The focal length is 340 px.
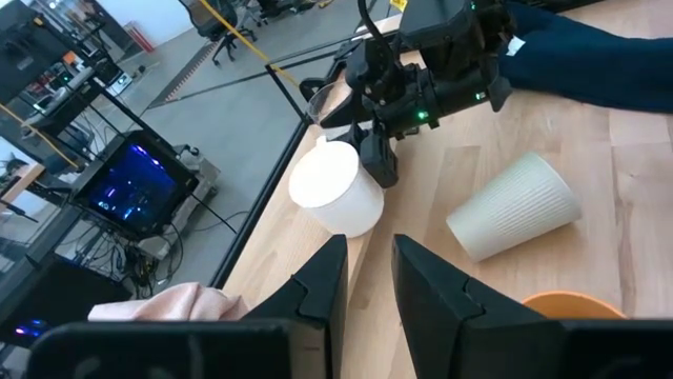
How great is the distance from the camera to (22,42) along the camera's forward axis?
6.801ft

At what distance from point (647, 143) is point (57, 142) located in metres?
2.971

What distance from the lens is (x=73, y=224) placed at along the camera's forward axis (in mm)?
2123

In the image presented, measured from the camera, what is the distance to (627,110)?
0.393m

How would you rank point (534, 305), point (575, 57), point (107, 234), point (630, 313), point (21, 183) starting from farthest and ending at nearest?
1. point (107, 234)
2. point (21, 183)
3. point (575, 57)
4. point (630, 313)
5. point (534, 305)

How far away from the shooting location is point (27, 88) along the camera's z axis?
2098 millimetres

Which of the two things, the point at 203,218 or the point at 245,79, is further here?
the point at 245,79

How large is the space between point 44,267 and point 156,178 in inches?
29.31

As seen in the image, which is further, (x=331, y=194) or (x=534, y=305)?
(x=331, y=194)

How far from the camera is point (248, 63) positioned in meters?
3.999

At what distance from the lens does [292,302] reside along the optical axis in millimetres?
64

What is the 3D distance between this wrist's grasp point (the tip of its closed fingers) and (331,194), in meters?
0.235

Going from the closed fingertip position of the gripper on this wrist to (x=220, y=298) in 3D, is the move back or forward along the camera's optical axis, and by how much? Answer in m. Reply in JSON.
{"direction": "forward", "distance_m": 0.146}

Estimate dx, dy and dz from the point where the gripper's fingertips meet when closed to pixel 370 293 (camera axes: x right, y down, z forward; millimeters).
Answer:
(28, 101, 300)

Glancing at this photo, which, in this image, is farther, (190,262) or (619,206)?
(190,262)

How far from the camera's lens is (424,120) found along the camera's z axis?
1.208 feet

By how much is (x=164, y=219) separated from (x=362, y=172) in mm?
2183

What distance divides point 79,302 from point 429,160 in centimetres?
231.7

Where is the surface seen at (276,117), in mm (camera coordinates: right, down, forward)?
(-518, -620, 2802)

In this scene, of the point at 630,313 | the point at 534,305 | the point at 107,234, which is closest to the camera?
the point at 534,305

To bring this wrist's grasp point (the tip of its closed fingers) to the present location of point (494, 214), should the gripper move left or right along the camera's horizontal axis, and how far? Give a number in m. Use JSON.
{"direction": "right", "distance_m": 0.141}

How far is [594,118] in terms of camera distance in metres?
0.408

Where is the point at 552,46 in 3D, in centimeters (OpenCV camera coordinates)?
(28.4, -19.4, 44.9)

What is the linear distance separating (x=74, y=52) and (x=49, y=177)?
873 millimetres

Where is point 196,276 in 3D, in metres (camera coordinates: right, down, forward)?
(-0.829, 0.484, 1.967)

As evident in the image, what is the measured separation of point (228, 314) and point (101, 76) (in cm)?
287.8

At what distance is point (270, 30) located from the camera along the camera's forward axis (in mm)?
4459
